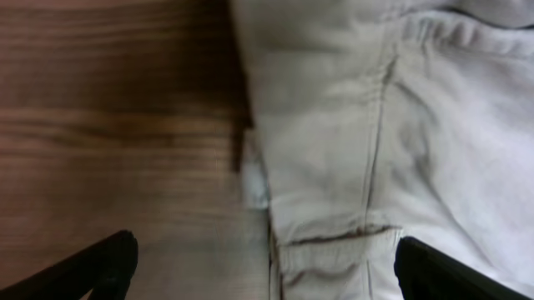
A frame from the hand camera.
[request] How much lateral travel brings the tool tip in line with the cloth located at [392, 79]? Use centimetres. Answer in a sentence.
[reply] The sideways correction needed to align the end effector with the cloth located at [392, 79] is 6.4 cm right.
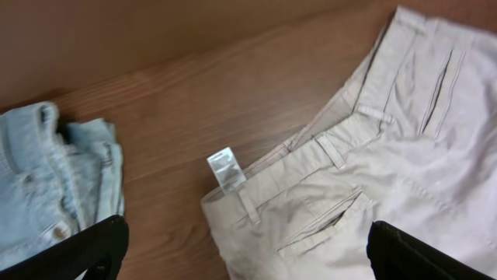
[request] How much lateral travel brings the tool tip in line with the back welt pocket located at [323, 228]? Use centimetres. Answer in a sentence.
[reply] The sideways correction needed to align the end effector with the back welt pocket located at [323, 228] is 10.0 cm right.
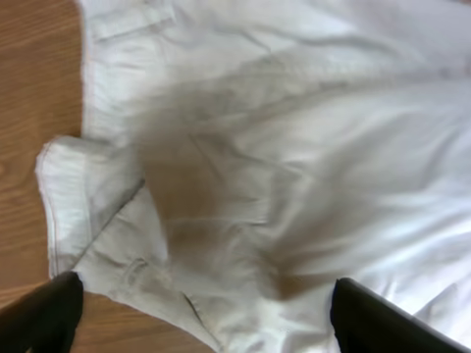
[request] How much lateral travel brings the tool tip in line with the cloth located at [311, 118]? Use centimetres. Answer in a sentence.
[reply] The sideways correction needed to align the end effector with the cloth located at [311, 118] is 8.3 cm right.
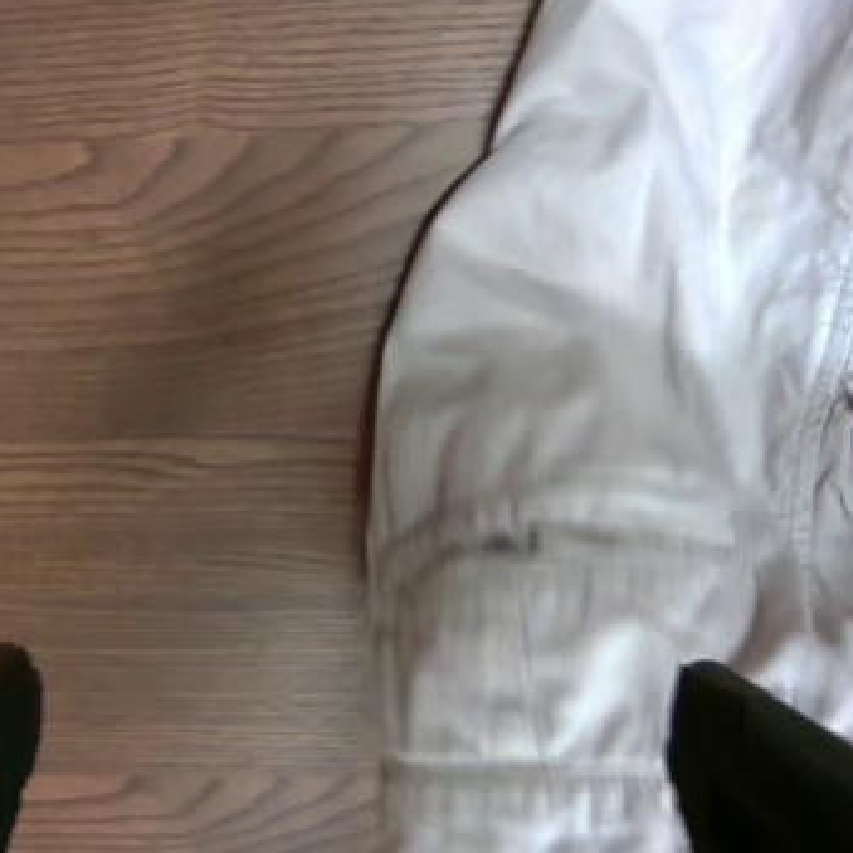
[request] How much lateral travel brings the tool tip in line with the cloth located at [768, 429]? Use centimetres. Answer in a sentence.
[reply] The sideways correction needed to align the end effector with the cloth located at [768, 429] is 16.5 cm right.
